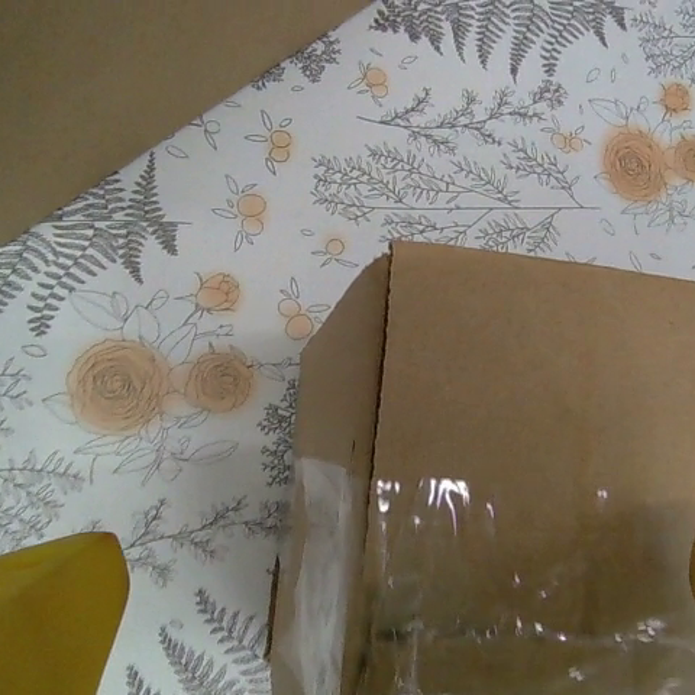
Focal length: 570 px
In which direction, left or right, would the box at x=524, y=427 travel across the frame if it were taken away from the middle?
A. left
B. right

B.

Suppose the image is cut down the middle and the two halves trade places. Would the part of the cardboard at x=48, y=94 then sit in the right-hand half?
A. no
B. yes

B.

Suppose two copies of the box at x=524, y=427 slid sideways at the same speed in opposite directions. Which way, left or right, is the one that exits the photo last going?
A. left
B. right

A.

